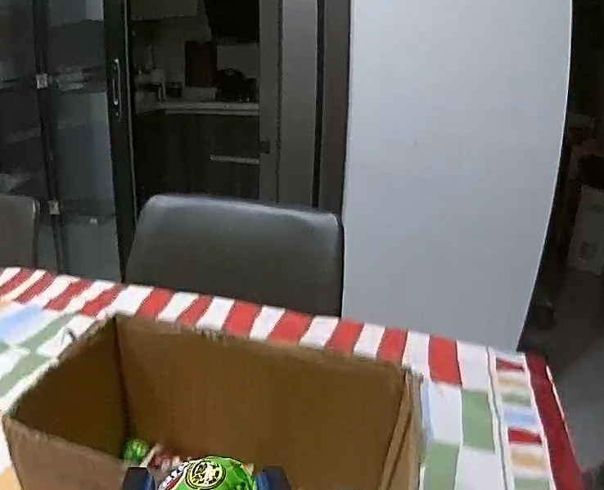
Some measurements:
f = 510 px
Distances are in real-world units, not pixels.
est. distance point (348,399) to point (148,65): 3.9 m
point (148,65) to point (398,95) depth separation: 2.4 m
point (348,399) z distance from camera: 0.3 m
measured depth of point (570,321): 2.5 m
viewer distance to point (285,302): 0.8 m
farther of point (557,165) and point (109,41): point (109,41)
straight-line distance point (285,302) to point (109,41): 1.2 m
